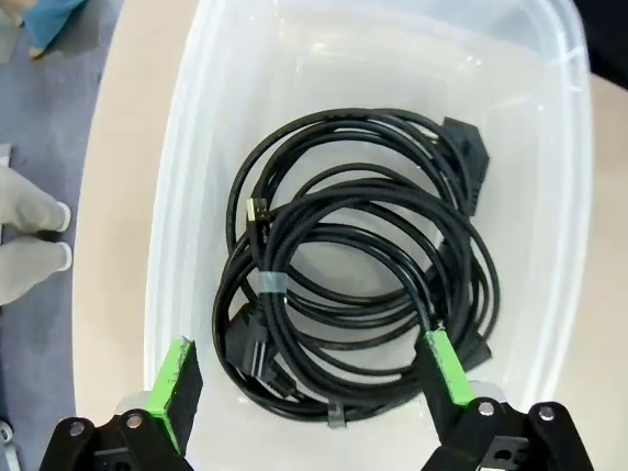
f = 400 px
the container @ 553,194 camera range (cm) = 19.3
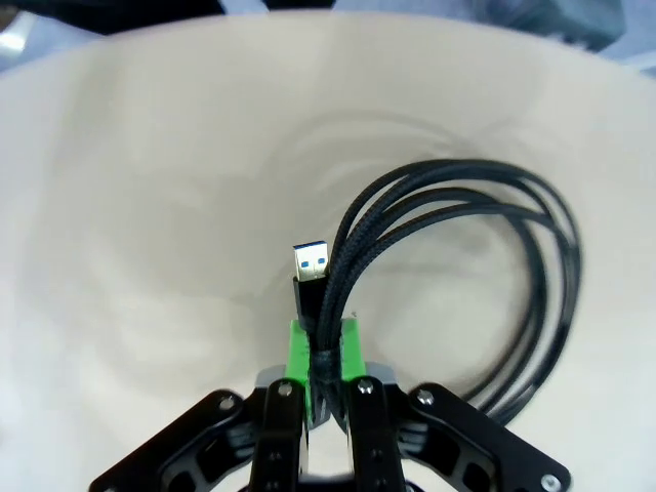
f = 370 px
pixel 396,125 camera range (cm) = 16.4
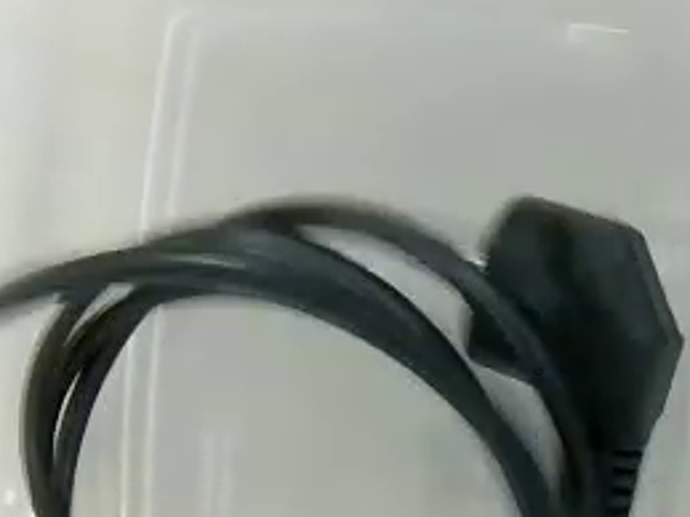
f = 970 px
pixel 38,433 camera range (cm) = 22.1
